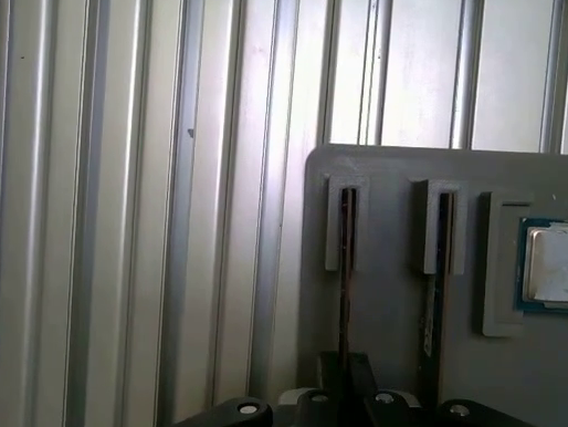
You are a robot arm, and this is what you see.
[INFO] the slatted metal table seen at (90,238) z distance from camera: 193 mm
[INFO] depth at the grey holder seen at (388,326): 179 mm
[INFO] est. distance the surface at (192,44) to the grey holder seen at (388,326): 146 mm
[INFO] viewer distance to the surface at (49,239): 193 mm
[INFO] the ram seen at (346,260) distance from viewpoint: 170 mm
